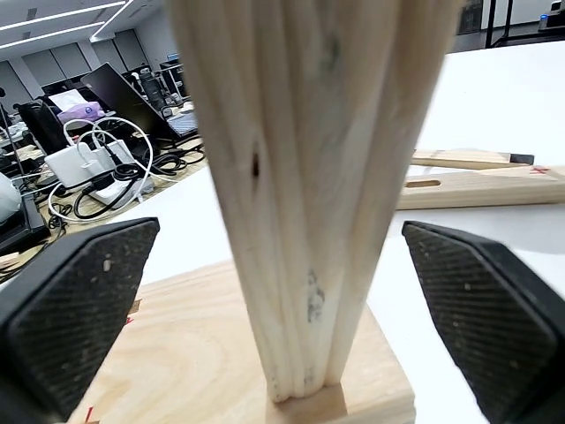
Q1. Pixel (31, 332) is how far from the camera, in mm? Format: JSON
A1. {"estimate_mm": 47}

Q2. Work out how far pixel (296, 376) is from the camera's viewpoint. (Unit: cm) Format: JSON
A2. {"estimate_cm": 11.0}

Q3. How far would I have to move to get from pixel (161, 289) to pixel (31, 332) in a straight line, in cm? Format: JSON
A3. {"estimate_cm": 18.3}

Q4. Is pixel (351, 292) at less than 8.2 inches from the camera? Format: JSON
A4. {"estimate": true}

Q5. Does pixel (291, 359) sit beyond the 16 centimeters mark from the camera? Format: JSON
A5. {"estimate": false}

